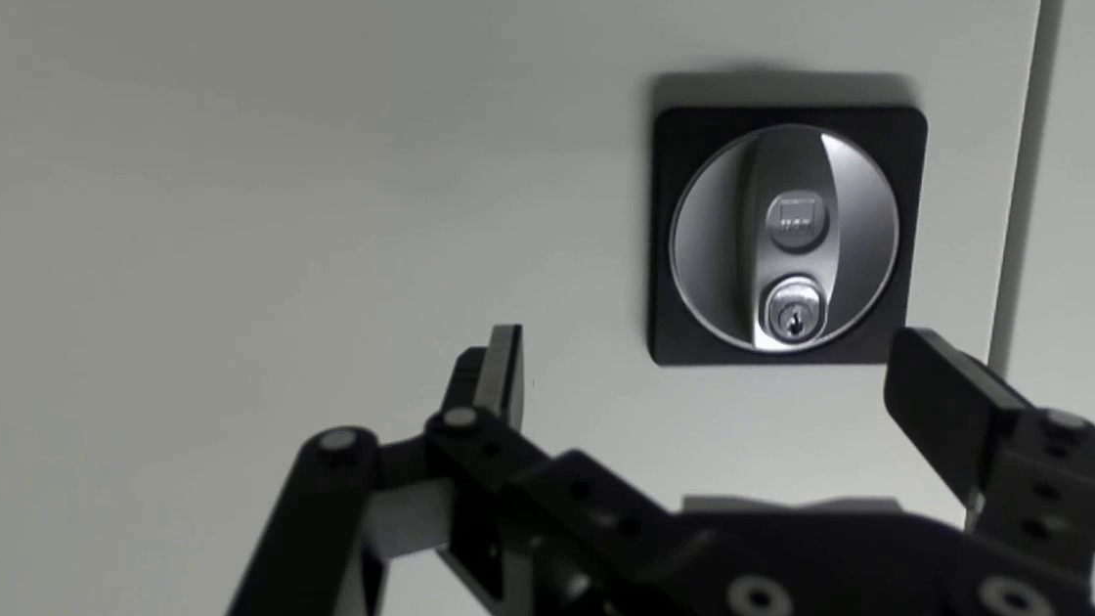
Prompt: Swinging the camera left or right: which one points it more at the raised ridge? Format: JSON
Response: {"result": "right"}

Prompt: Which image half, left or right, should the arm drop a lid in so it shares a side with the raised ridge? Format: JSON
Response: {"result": "right"}

